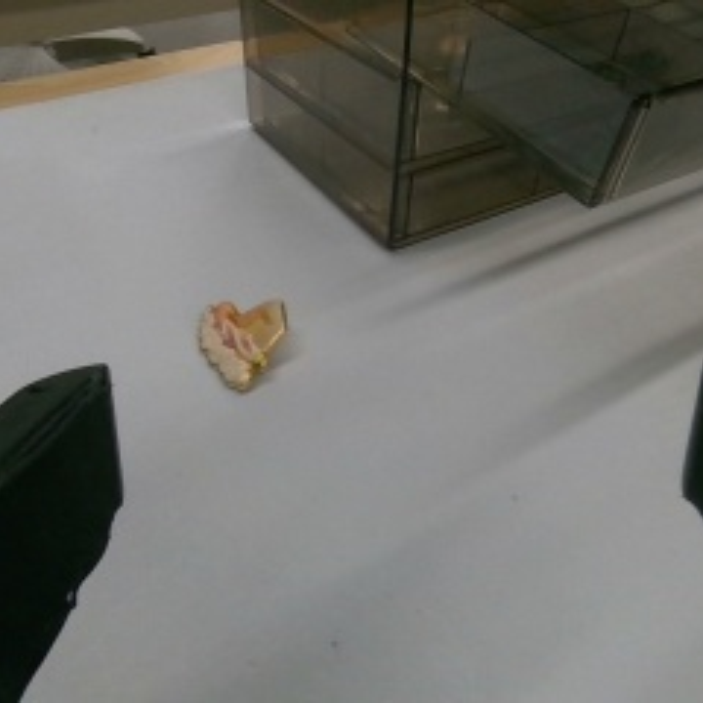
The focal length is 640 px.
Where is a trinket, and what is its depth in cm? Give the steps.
Position in the image: (244, 344)
Opposite edges: (200, 347), (273, 347)
Span in pixels = 273 - 200 = 73 px
Physical span ≈ 2.6 cm
Depth = focal length × physical span / span in pixels = 640 × 2.6 / 73 = 22.8 cm
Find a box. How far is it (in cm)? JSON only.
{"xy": [475, 101], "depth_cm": 20.0}
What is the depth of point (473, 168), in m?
0.260
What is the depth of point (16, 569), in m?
0.068
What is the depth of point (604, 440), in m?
0.198
